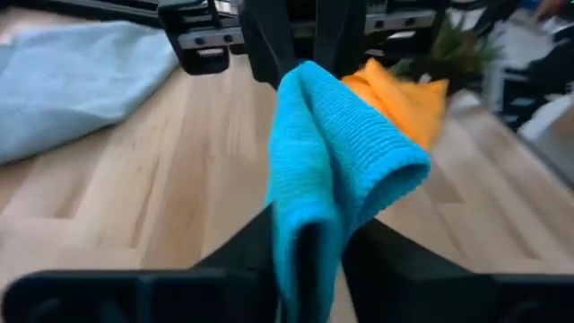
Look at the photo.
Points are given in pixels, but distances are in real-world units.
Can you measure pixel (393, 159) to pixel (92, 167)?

It comes to 25.4 cm.

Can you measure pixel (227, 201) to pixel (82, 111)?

It comes to 14.8 cm.

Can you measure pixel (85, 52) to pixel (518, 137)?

It comes to 60.3 cm.

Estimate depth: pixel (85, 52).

33.3 cm or so.

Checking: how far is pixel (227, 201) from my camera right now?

I'd say 24.3 cm.

